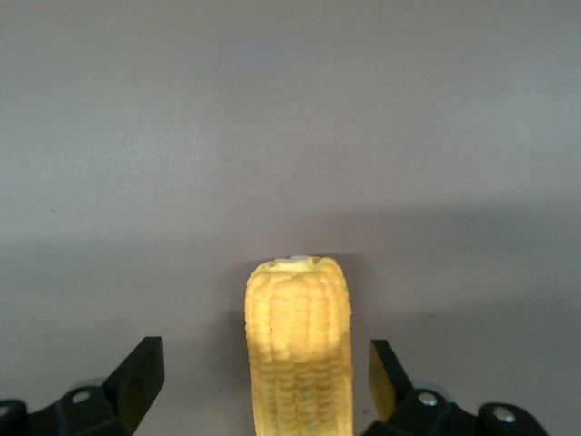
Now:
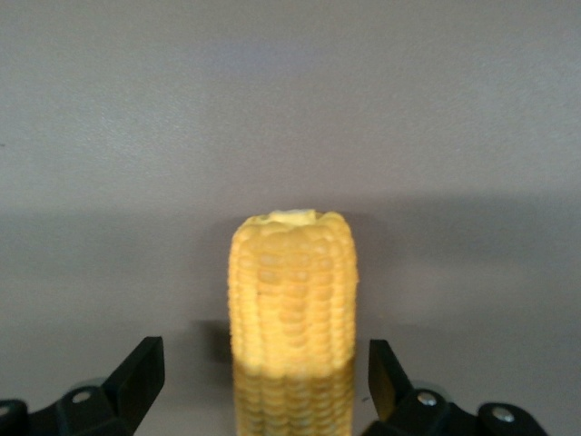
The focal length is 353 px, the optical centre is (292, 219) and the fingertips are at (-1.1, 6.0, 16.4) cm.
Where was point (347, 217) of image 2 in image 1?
[340, 257]
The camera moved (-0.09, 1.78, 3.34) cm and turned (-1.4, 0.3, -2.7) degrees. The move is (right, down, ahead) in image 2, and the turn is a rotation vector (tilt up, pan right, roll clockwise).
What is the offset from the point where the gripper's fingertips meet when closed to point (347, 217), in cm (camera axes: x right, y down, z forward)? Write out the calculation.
In image 1: (340, 257)
Lens distortion: small
With the camera's turn undone = (340, 257) rotated by (1.4, -0.3, 2.7) degrees = (336, 250)
Shift in y = 250 - 217 = 33 px
Pixels from centre = 250 - 219 = 31 px
Depth = (focal length × move down - pixels from centre × move ahead) / shift = (353 × 1.78 - 31 × 3.34) / 33 = (628.34 - 103.54) / 33 = 524.8 / 33 = 15.9 cm
Right of the camera = (x - centre x) × depth / focal length = (347 - 292) × 15.9 / 353 = 2.5 cm
Down from the camera = (y - centre y) × depth / focal length = (217 - 219) × 15.9 / 353 = -0.1 cm
Offset = (right, down, depth) - fingertips = (2.5, -0.1, 15.9) - (-1.1, 6.0, 16.4) = (3.6, -6.1, -0.5) cm
Between the fingers? no
